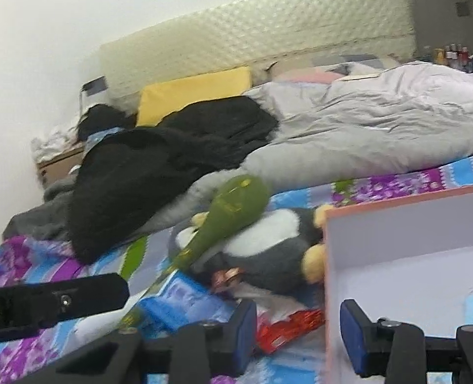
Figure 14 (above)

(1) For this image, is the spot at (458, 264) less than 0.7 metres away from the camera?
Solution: yes
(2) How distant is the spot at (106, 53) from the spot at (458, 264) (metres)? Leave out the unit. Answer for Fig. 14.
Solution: 2.22
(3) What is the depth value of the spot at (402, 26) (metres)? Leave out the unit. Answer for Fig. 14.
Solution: 1.81
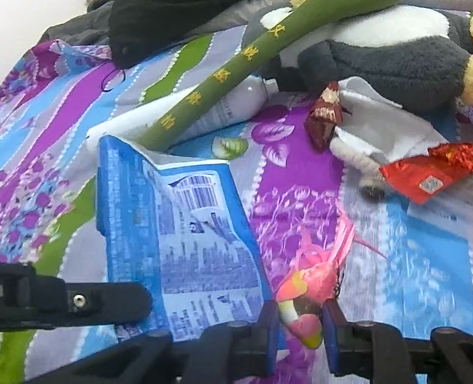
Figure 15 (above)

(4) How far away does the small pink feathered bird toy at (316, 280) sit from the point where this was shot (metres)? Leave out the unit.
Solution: 0.16
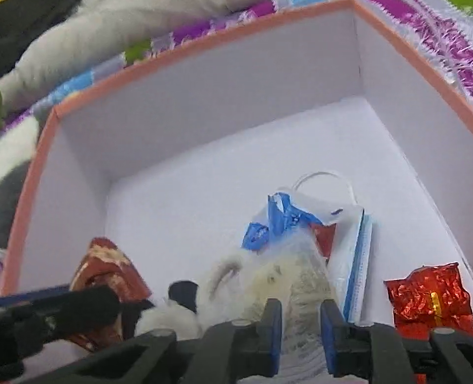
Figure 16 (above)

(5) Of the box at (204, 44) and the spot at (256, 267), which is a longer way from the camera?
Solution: box at (204, 44)
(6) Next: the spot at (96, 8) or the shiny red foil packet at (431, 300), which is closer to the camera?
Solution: shiny red foil packet at (431, 300)
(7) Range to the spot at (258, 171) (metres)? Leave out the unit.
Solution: 0.34
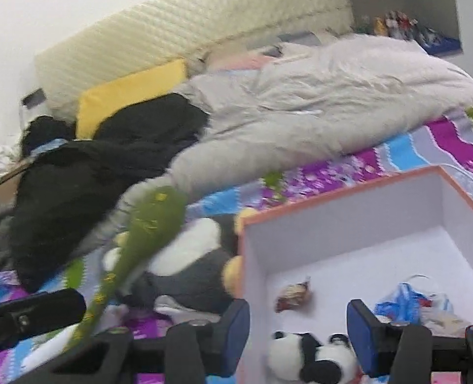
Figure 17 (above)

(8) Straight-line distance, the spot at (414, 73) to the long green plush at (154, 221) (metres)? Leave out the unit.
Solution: 0.88
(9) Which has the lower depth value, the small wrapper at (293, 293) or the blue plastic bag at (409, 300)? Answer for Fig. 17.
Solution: blue plastic bag
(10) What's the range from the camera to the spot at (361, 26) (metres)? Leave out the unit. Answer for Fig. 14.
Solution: 1.84
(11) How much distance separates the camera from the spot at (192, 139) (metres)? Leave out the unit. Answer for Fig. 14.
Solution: 0.94
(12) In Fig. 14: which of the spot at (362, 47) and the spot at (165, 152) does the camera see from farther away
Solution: spot at (362, 47)
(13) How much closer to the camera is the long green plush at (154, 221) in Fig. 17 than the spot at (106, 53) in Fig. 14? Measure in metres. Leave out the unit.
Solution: 1.54
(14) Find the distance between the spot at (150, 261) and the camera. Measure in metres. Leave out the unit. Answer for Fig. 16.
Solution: 0.32
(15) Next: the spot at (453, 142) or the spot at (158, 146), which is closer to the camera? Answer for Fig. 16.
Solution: spot at (453, 142)
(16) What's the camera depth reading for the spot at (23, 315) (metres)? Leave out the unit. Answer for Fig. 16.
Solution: 0.10
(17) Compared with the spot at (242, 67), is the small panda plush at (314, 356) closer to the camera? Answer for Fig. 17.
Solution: yes
